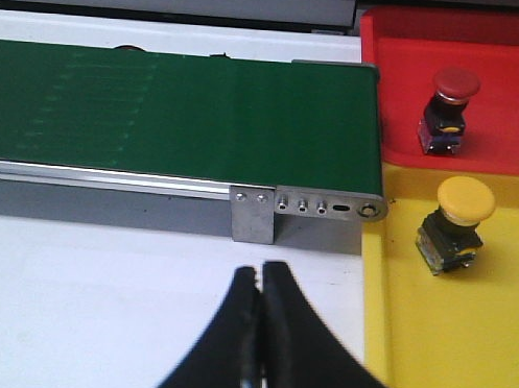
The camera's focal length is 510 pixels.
Horizontally, the gripper falls on this side of the yellow button at pixel x=465, y=197 in the photo: left
For horizontal centring in the image, the yellow tray at pixel x=486, y=343 has to move to the left.
To align with the gripper, the red button at pixel x=458, y=82 must be shifted in the image frame to the left.
